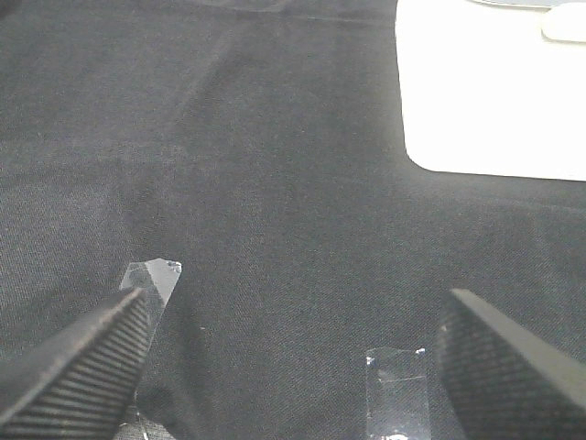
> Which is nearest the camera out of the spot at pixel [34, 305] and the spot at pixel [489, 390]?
spot at pixel [489, 390]
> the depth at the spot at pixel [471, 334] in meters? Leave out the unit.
0.101
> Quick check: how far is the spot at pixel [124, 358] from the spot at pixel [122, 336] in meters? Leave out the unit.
0.005
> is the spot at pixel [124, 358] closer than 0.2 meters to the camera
Yes
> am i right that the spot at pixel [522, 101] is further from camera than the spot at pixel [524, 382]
Yes
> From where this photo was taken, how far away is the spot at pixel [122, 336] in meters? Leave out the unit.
0.098
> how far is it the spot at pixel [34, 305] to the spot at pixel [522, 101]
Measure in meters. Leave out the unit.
0.565
